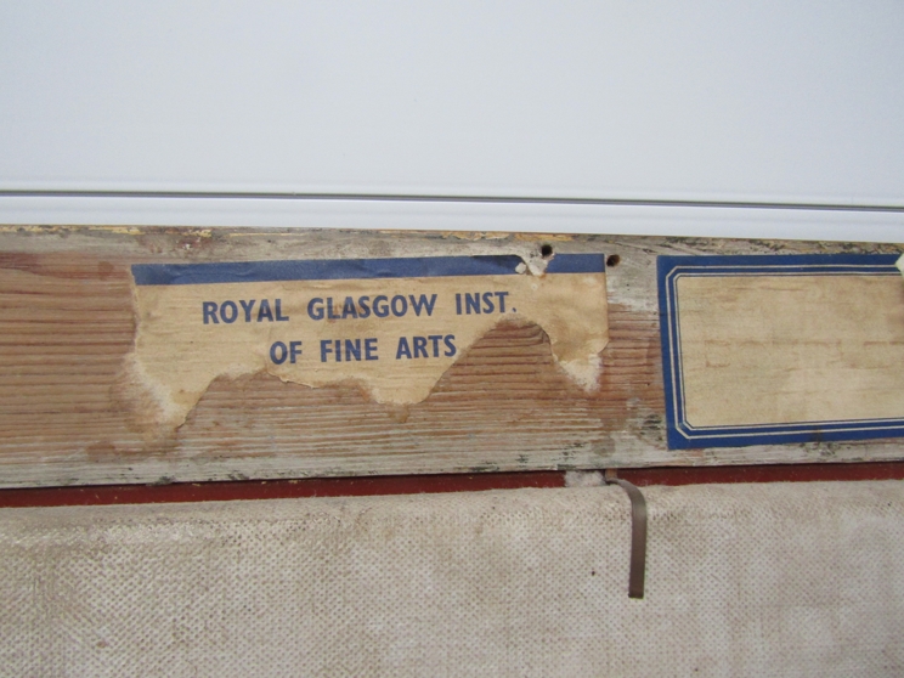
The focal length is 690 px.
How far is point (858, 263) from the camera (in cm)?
16.5
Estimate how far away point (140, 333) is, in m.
0.147
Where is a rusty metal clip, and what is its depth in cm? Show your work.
Position in the image: (634, 534)
Opposite edges: (614, 470), (642, 597)
Span in pixels = √((642 − 614)² + (597 − 470)²) = 130 px
Real span ≈ 2.8 cm
Distance = focal length × real span / span in pixels = 690 × 2.8 / 130 = 14.9 cm
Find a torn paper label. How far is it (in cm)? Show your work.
Position in the image: (352, 320)
Opposite edges: (137, 338), (604, 305)
Span in pixels = √((604 − 137)² + (338 − 305)²) = 468 px
Real span ≈ 10.2 cm
Distance = focal length × real span / span in pixels = 690 × 10.2 / 468 = 15.0 cm
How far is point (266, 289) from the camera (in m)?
0.150
